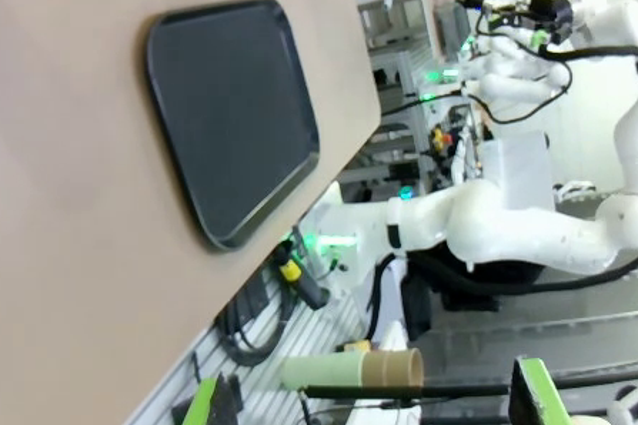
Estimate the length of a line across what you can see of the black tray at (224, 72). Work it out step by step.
Actual size ≈ 26.0 cm
Edge pixels: (206, 8), (264, 218)
Size in pixels = √((264 - 206)² + (218 - 8)²) = 218 px
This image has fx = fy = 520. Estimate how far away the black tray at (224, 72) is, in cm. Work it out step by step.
Distance from the camera = focal length × actual size / size in pixels = 520 × 26.0 / 218 = 62.0 cm
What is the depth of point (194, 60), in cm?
53.9
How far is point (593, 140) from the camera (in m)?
4.30
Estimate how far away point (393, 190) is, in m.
2.98
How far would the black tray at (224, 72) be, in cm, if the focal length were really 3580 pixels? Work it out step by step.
Distance from the camera = focal length × actual size / size in pixels = 3580 × 26.0 / 218 = 427.0 cm
